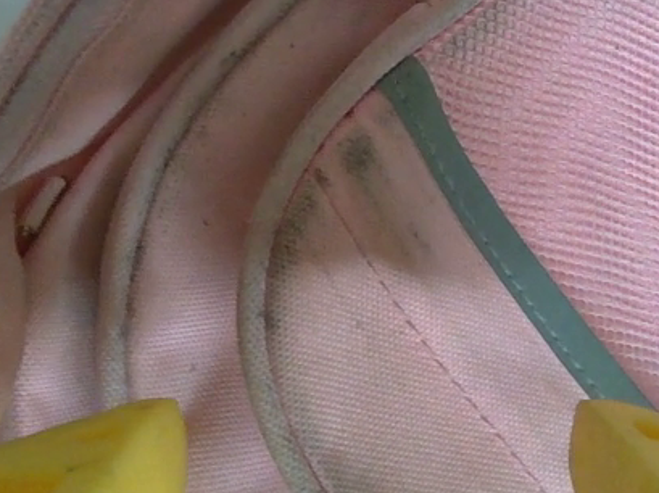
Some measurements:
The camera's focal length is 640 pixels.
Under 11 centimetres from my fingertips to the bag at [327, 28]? yes
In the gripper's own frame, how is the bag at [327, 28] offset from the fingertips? 0.9 centimetres left, 4.8 centimetres up and 5.2 centimetres forward
